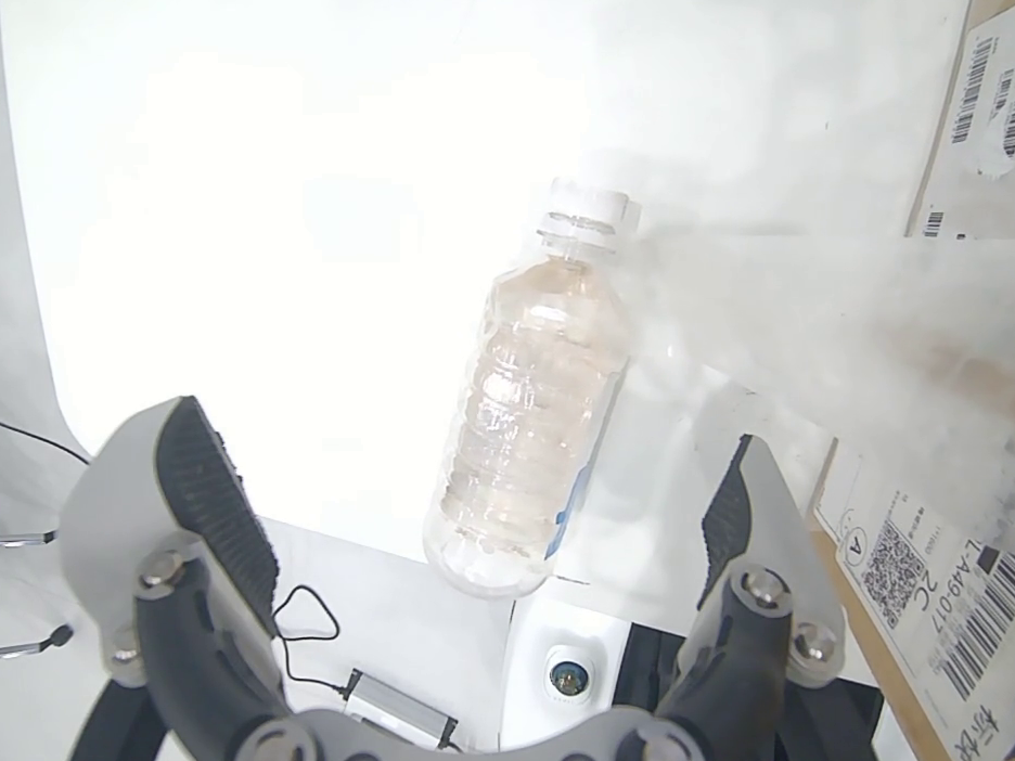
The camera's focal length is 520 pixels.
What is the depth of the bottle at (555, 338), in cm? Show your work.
Physical size ≈ 17.5 cm
Endpoints: (483, 598), (597, 189)
Size in pixels = √((597 − 483)² + (598 − 189)²) = 425 px
Distance = focal length × physical size / size in pixels = 520 × 17.5 / 425 = 21.4 cm
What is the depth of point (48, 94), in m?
0.27
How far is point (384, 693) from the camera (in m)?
1.26
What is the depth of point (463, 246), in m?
0.24
